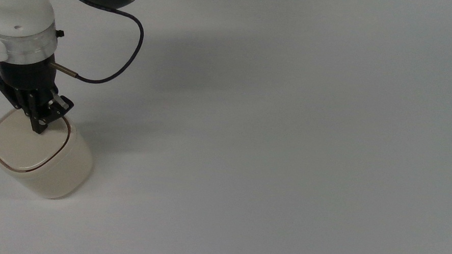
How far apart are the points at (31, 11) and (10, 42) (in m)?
0.05
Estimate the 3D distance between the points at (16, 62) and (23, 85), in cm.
4.8
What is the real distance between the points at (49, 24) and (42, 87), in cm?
10.4
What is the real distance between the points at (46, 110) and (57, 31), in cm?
15.1
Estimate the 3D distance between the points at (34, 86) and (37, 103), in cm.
5.4
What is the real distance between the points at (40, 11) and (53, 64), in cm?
10.4
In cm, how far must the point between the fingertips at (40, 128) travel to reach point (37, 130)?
1.5
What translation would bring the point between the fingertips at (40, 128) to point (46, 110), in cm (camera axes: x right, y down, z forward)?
2.9, -2.7, -3.9
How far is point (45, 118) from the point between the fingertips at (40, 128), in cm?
6.3
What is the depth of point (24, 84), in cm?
63.5
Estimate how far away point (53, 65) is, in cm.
65.2
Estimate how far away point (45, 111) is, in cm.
72.4
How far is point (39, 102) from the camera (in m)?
0.69
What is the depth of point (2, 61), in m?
0.61
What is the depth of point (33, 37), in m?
0.58
